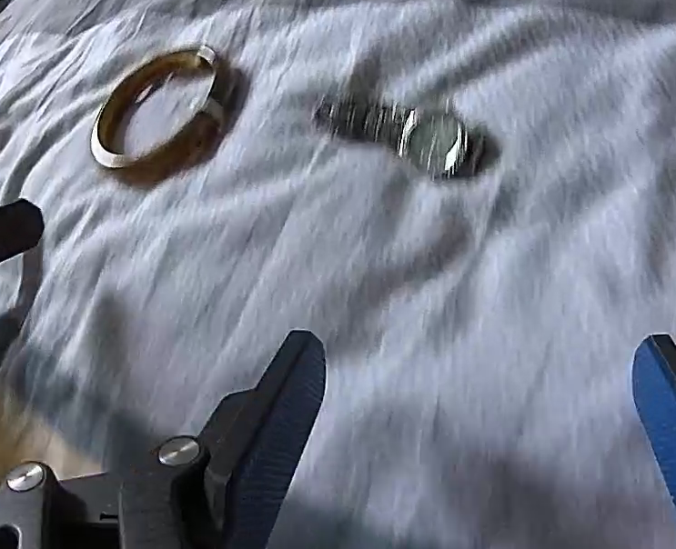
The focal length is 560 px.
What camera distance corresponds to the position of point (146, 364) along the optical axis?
177 millimetres

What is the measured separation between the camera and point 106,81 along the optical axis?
0.276 m

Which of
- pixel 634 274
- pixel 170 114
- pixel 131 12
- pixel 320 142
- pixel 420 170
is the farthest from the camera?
pixel 131 12

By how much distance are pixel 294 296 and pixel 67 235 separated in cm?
12.3

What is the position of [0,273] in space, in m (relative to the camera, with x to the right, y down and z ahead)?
(-0.169, 0.006, 0.241)

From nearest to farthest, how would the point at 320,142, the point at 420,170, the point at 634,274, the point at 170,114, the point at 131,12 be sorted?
1. the point at 634,274
2. the point at 420,170
3. the point at 320,142
4. the point at 170,114
5. the point at 131,12

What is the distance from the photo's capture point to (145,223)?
20.7 centimetres

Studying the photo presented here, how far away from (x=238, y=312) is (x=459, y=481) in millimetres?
83

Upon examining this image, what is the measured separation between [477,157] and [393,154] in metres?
0.028

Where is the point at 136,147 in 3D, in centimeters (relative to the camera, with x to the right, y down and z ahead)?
(-9.1, -5.2, 23.3)

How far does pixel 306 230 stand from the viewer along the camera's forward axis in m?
0.176

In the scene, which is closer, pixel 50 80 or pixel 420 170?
pixel 420 170

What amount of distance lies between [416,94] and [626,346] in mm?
110

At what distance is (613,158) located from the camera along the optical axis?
0.145 metres

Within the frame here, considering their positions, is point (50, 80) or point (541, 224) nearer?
point (541, 224)

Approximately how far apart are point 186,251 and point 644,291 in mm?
145

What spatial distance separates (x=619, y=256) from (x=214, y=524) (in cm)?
11.6

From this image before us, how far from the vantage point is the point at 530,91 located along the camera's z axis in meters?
0.167

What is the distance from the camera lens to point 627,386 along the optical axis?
0.118 m

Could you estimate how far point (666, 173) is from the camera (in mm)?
136

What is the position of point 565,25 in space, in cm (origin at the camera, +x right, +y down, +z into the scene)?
(7.8, -8.8, 17.3)

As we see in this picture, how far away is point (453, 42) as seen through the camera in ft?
0.619
